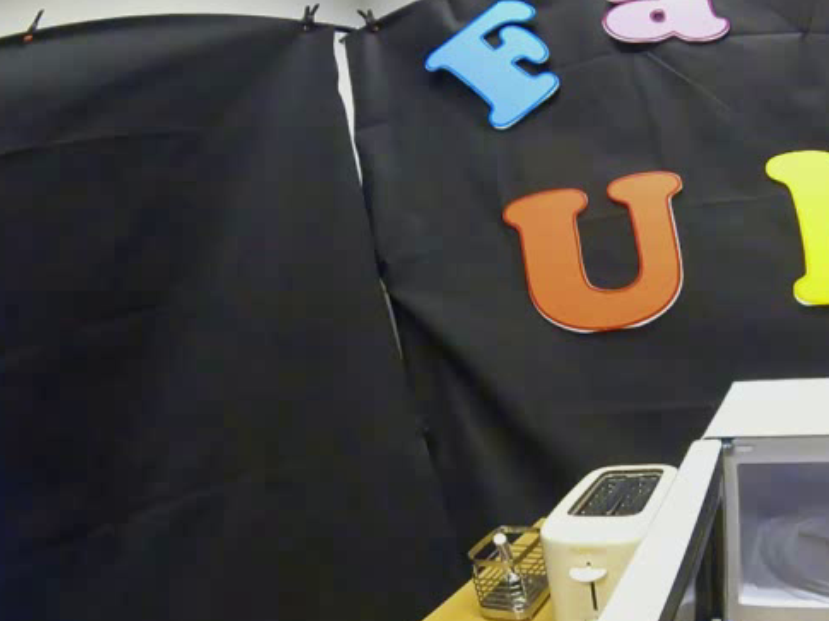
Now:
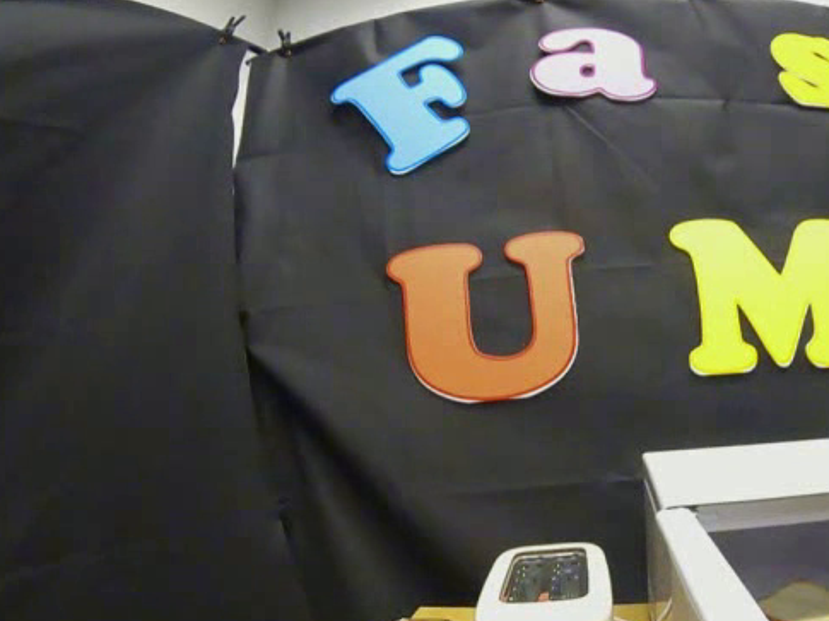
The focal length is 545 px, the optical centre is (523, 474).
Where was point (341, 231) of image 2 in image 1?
[459, 184]
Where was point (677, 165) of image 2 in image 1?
[766, 100]
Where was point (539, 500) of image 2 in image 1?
[652, 421]
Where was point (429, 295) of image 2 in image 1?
[542, 237]
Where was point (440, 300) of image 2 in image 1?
[552, 241]
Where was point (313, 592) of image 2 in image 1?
[456, 504]
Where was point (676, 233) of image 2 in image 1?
[772, 166]
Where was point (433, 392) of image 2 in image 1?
[553, 324]
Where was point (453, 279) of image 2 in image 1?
[563, 221]
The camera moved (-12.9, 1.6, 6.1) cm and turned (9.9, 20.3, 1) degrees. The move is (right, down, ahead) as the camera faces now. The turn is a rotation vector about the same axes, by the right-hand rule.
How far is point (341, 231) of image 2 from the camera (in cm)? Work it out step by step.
Same point in image 1: (459, 184)
Lens distortion: too large to triangulate
Depth ≈ 79.0 cm
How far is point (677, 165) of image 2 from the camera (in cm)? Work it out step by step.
Same point in image 1: (766, 100)
Lens distortion: too large to triangulate
Depth ≈ 76.0 cm
